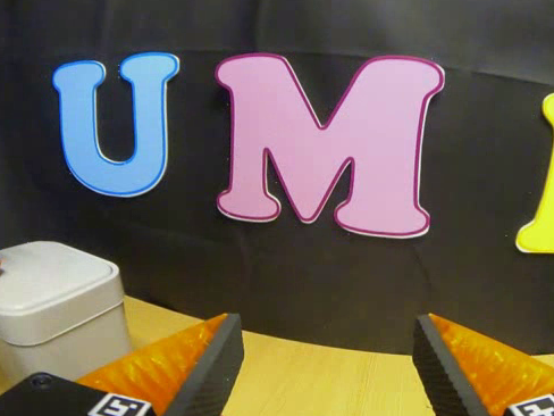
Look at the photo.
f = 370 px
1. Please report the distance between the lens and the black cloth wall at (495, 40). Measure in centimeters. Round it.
41 centimeters
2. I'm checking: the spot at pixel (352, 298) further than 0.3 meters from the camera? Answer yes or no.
yes
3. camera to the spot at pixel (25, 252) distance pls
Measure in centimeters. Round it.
43 centimeters
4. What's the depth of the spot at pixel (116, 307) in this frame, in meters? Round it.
0.42 meters
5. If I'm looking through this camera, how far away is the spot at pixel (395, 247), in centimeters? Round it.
56 centimeters
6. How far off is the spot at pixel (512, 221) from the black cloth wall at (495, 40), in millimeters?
320 millimeters
